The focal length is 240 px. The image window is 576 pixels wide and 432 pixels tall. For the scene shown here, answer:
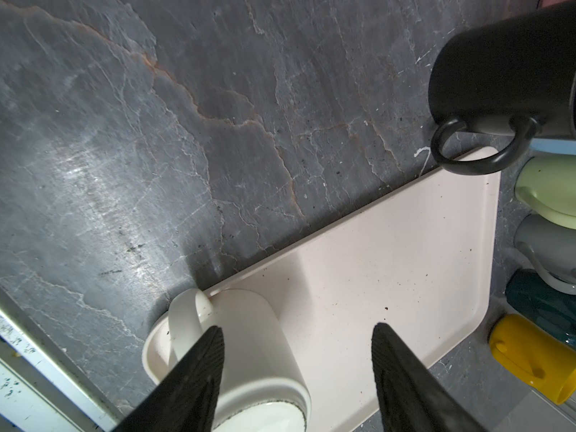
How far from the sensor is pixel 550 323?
33.1 cm

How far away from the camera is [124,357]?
184 mm

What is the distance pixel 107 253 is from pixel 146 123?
0.080 metres

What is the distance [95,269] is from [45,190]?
0.051 meters

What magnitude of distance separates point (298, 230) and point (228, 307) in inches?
3.03

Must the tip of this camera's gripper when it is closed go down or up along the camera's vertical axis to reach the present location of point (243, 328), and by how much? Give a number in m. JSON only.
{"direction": "down", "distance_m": 0.019}

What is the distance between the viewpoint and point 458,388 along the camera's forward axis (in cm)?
44.0

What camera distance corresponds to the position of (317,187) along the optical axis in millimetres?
198

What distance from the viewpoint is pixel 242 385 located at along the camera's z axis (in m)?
0.127

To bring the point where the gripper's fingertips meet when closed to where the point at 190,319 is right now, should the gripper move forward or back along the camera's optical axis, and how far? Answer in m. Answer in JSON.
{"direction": "forward", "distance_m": 0.036}

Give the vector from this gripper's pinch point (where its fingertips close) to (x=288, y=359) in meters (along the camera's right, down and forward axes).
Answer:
(-0.003, 0.036, 0.057)

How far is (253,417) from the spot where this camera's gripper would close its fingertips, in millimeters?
60

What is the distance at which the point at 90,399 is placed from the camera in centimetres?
18.5

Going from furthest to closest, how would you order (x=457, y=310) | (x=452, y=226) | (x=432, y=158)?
(x=457, y=310) → (x=452, y=226) → (x=432, y=158)

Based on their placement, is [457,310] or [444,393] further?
[457,310]

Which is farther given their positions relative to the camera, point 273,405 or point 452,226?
point 452,226

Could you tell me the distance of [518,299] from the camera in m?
0.369

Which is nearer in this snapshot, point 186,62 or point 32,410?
point 186,62

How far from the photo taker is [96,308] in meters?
0.167

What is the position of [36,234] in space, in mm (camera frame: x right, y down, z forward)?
(-140, 10, 143)

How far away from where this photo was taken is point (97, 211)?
149mm

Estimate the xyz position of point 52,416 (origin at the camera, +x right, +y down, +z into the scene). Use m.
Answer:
(-0.160, 0.127, 0.180)

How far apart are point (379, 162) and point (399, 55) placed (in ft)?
0.265

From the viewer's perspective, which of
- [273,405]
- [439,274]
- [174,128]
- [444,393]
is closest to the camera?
[444,393]

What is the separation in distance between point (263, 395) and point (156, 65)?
0.176m

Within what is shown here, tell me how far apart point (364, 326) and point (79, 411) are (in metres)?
0.252

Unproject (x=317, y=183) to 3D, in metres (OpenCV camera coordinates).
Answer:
(0.025, -0.025, 0.197)
